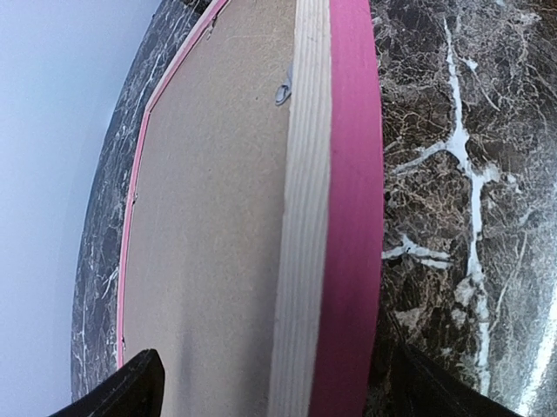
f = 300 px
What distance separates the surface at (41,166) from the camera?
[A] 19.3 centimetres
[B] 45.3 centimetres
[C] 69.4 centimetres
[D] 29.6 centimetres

[B] 45.3 centimetres

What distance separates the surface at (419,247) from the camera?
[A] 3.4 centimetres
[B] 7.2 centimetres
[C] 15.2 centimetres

[C] 15.2 centimetres

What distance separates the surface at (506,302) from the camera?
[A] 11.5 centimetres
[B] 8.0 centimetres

[A] 11.5 centimetres

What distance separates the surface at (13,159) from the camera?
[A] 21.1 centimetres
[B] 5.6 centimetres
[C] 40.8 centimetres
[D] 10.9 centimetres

[C] 40.8 centimetres

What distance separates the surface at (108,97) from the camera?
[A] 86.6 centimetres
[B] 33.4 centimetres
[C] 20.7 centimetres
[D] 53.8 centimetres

[D] 53.8 centimetres

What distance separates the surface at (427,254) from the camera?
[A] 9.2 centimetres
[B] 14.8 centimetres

[B] 14.8 centimetres

